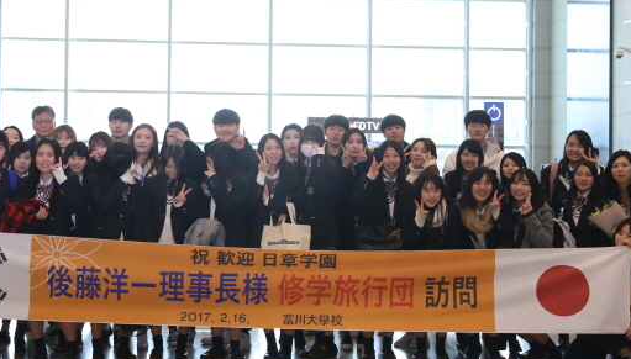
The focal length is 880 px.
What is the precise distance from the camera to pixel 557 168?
672 centimetres

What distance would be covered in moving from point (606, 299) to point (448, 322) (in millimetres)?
1036

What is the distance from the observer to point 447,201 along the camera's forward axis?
618cm

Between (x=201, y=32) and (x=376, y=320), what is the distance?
16.0 meters

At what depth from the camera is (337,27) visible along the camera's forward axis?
21.3 meters

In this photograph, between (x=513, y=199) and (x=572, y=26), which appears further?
(x=572, y=26)

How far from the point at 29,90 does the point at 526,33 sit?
41.0 feet

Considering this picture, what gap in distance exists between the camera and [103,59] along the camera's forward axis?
2067cm

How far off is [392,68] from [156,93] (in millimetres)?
5808

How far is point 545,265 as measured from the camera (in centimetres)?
586

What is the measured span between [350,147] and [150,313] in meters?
1.78

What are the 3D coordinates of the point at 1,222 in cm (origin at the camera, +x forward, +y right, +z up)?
(585, -212, -29)

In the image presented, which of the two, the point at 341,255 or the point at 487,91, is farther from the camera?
the point at 487,91

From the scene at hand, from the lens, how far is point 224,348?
6.08 m

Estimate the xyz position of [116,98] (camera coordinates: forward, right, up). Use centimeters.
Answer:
(2081, -479, 196)

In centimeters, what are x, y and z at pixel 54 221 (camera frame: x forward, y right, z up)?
(593, -178, -29)

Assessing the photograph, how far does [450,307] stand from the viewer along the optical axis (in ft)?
19.1

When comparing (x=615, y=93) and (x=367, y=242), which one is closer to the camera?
(x=367, y=242)

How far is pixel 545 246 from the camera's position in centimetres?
610

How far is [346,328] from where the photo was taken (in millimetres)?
5746

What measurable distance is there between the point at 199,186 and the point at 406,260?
150 centimetres
